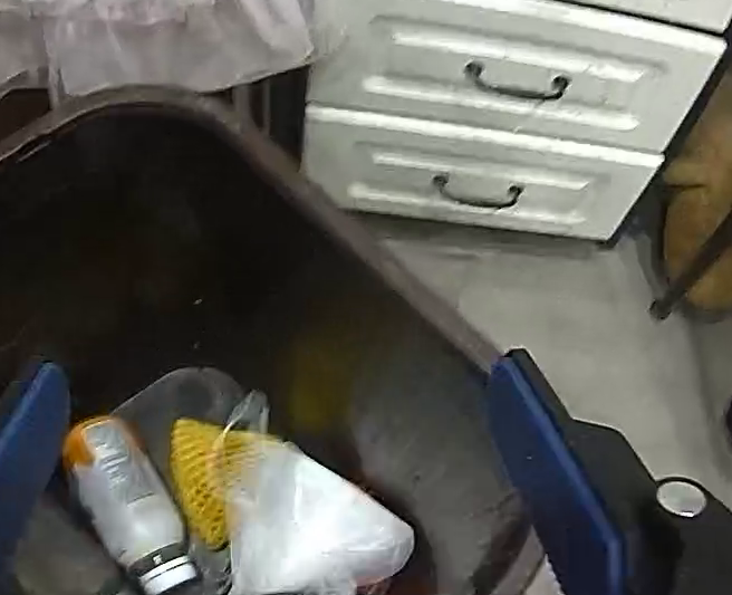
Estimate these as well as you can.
**Question:** Nearer to camera: the spot at pixel (600, 203), or the spot at pixel (537, 83)?
**Answer:** spot at pixel (537, 83)

**Question:** Say the depth of the spot at pixel (61, 536). Give it in inches. Roughly is fine.
**Answer:** 18

**Question:** Verify: the spot at pixel (56, 261) has smaller depth from the camera than the spot at pixel (614, 420).
**Answer:** Yes

**Question:** Determine whether the spot at pixel (38, 73) or the spot at pixel (697, 157) is closer to the camera.
**Answer:** spot at pixel (38, 73)

**Question:** Tell me how far it is between the spot at pixel (600, 203) and the spot at pixel (56, 261). Give it in inches. Roughly is fine.
**Answer:** 27

